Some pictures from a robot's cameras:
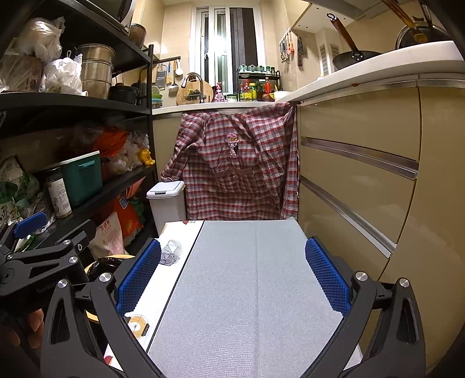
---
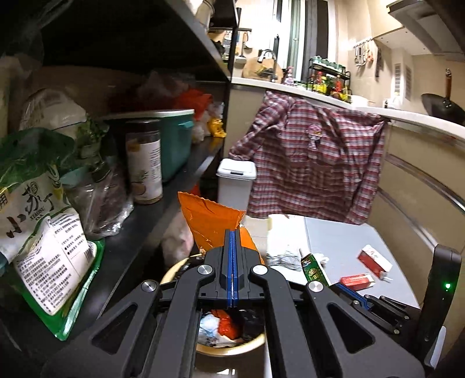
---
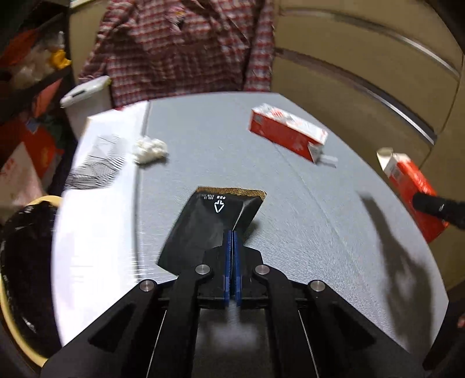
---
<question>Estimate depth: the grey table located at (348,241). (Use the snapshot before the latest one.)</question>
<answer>519 millimetres</answer>
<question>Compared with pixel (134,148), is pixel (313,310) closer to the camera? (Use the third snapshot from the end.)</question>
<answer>yes</answer>
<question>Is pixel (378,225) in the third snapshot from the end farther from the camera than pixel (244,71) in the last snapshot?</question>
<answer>no</answer>
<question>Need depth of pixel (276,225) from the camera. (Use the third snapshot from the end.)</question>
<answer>659 millimetres</answer>
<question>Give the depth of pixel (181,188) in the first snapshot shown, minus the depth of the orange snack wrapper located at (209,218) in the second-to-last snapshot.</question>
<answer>906 millimetres</answer>
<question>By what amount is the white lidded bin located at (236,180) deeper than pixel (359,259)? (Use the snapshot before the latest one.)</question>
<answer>466 millimetres</answer>
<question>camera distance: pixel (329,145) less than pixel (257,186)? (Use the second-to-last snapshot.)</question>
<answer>yes</answer>
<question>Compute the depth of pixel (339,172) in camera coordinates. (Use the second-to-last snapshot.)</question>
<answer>868 millimetres</answer>
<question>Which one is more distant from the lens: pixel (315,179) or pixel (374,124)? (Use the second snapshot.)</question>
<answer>pixel (315,179)</answer>
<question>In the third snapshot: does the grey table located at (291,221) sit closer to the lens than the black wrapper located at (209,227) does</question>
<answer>no</answer>
